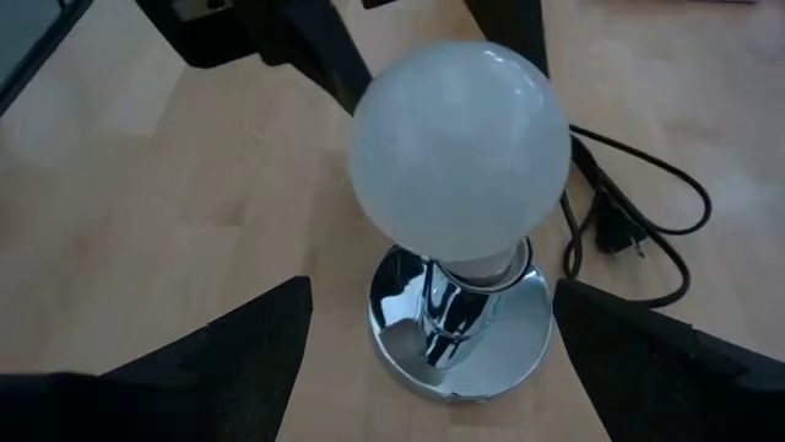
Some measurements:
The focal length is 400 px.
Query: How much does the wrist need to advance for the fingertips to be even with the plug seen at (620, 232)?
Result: 12.8 cm
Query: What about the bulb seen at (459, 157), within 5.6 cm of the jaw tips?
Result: yes
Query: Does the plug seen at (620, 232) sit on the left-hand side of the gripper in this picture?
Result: no
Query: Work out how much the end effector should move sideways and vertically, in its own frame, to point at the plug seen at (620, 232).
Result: right 12.5 cm / down 3.4 cm
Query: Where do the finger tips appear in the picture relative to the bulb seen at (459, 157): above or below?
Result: below
